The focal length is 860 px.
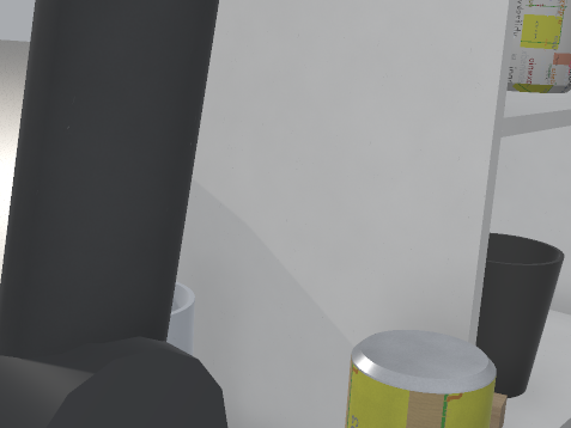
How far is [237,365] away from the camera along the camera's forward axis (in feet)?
1.742

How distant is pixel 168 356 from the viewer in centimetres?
30.8

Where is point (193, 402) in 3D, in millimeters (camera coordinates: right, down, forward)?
(-35, 71, 321)

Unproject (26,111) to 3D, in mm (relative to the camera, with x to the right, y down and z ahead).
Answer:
(-93, -37, 308)

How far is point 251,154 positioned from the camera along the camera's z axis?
499 millimetres

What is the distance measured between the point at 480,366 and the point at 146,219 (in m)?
0.168

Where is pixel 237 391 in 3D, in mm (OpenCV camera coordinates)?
(-30, 111, 534)

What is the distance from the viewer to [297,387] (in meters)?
0.503

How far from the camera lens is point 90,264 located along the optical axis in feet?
0.987

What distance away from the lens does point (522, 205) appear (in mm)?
820

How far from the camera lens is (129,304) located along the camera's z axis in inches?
12.19

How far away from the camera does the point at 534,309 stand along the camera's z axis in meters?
0.593

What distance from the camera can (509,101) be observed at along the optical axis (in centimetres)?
50.6
